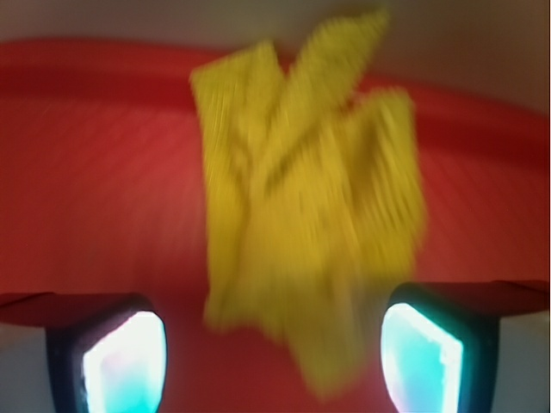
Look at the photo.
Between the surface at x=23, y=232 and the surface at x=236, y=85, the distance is 0.103 m.
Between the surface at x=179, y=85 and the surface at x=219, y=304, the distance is 0.084 m.
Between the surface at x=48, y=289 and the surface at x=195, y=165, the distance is 0.077 m.
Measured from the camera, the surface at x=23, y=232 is 0.108 m away.
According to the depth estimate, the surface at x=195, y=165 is 0.112 m from the camera.
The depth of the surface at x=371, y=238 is 0.080 m.
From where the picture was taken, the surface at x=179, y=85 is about 0.108 m away.
